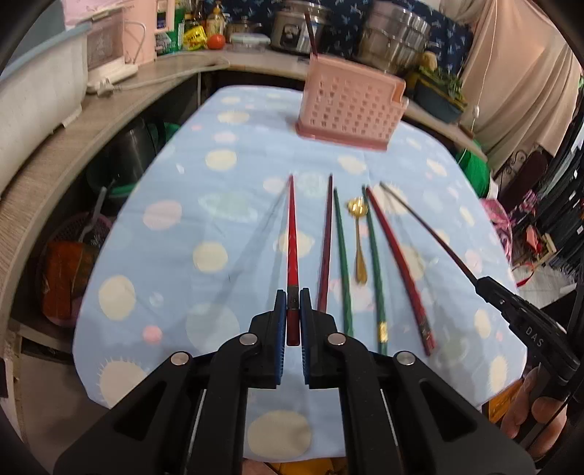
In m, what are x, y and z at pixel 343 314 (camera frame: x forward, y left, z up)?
(0.205, -0.049, -0.075)

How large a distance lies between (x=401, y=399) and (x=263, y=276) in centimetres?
17.8

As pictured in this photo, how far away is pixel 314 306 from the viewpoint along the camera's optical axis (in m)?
0.205

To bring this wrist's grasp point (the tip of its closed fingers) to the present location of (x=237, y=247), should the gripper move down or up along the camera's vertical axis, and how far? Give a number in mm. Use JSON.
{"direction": "up", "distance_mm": 24}

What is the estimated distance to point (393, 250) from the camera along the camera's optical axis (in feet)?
0.851

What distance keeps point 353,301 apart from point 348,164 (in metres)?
0.226

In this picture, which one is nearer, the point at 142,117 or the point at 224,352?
the point at 224,352

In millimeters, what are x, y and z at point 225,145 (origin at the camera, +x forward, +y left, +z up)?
(318, 105, 142)

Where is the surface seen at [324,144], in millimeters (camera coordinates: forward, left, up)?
(366, -56, 161)

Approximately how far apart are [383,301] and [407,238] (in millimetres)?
109

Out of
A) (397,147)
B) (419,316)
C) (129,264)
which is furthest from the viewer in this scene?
(397,147)

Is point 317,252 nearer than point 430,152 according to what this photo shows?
Yes

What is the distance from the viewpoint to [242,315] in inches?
7.38

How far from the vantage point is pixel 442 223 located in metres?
0.312

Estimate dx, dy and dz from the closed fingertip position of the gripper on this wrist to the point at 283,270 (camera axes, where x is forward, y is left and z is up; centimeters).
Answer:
(9.0, 0.9, 0.1)

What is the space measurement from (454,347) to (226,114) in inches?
20.76

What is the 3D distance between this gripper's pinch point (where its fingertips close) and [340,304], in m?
0.098

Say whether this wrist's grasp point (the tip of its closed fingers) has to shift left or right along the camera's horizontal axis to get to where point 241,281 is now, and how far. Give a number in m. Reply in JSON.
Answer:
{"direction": "left", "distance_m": 0.048}

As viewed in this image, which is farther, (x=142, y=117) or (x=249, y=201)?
(x=142, y=117)

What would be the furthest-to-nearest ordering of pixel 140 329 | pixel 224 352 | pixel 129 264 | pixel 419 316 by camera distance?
pixel 419 316
pixel 129 264
pixel 140 329
pixel 224 352

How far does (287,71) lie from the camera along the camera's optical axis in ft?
1.718

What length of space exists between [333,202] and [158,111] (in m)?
0.610

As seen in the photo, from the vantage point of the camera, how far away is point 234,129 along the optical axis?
349 mm

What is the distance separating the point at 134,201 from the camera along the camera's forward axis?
230 mm

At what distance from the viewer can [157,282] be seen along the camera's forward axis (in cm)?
18.5

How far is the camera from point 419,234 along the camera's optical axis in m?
0.287

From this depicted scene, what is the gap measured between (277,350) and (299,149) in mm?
328
